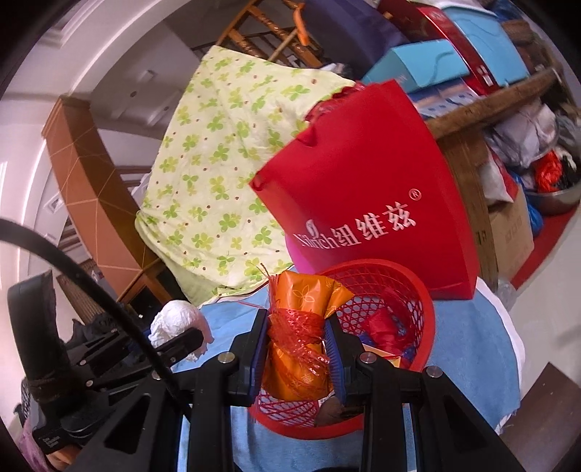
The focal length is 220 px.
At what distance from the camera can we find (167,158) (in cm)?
117.8

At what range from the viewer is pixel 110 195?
114.1cm

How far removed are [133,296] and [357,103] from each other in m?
1.60

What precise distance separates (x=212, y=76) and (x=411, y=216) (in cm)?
139.3

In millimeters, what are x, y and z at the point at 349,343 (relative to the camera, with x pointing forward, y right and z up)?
(89, 24, -38)

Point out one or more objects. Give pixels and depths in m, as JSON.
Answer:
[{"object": "orange wrapper", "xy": [301, 327], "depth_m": 0.105}]

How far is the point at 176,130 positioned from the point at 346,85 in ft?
3.76

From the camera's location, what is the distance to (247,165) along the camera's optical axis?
1.15 metres

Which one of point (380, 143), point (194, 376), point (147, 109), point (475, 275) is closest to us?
point (194, 376)

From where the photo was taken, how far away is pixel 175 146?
3.784 ft

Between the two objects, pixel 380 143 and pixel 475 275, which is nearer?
pixel 380 143

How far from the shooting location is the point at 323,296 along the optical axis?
0.12 meters

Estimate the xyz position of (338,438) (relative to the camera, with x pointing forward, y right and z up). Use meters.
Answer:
(0.227, 0.062, -0.253)

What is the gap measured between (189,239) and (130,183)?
3664mm

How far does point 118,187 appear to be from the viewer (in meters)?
1.26

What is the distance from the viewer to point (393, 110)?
187 millimetres

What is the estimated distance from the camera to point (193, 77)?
1016 millimetres

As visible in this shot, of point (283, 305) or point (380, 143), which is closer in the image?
point (283, 305)
